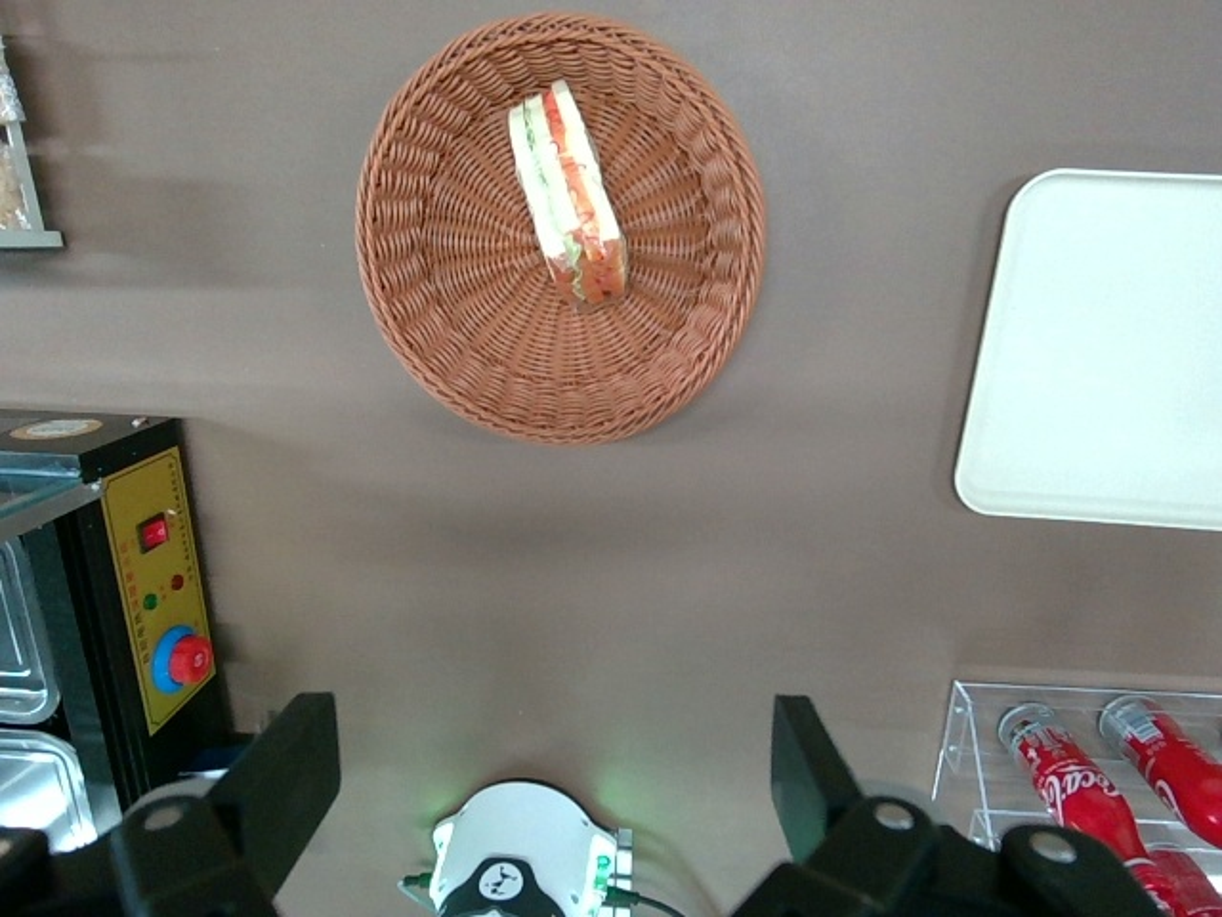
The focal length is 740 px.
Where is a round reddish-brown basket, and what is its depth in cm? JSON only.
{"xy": [440, 323], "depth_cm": 58.6}
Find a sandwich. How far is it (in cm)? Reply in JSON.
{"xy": [566, 188], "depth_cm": 46.4}
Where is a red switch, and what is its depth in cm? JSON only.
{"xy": [153, 535], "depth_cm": 60.8}
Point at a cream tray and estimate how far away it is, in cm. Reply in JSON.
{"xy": [1108, 344], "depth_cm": 56.6}
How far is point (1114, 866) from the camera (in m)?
0.09
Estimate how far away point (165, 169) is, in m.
0.58
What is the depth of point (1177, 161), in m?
0.53
